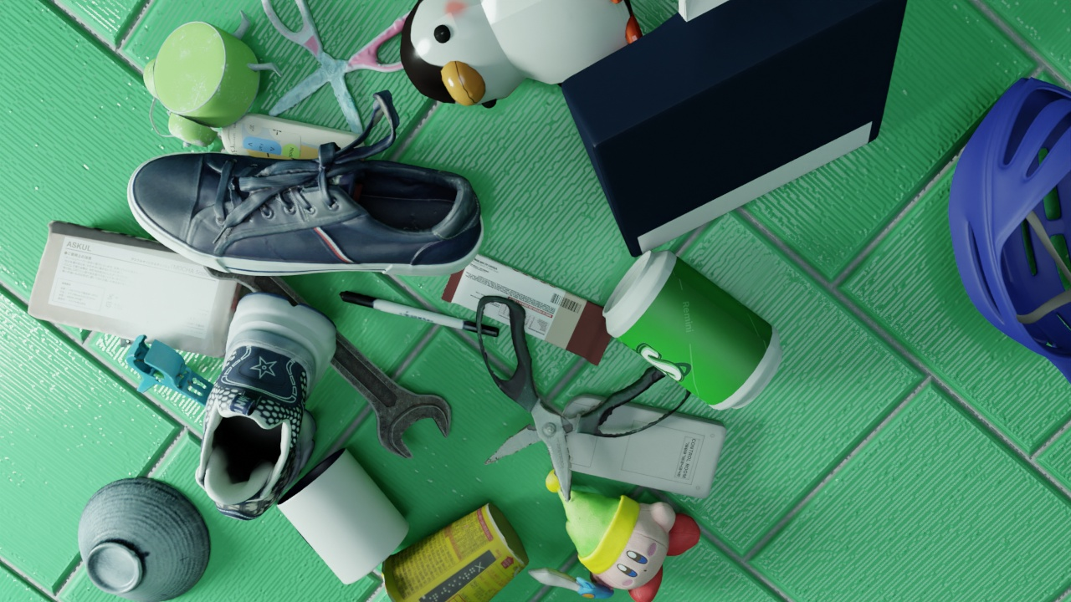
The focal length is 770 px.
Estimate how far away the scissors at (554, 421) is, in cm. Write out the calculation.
Opposite edges: (477, 303), (684, 403)
Real size across the line of sight: about 20.7 cm
Apparent size = sqrt((684 - 477)^2 + (403 - 303)^2) = 230 px
Depth = focal length * real size / apparent size = 770 * 20.7 / 230 = 69.3 cm
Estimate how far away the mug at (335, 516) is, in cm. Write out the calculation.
Opposite edges: (306, 473), (383, 562)
Real size across the line of sight: about 11.1 cm
Apparent size = sqrt((383 - 306)^2 + (562 - 473)^2) = 118 px
Depth = focal length * real size / apparent size = 770 * 11.1 / 118 = 72.4 cm
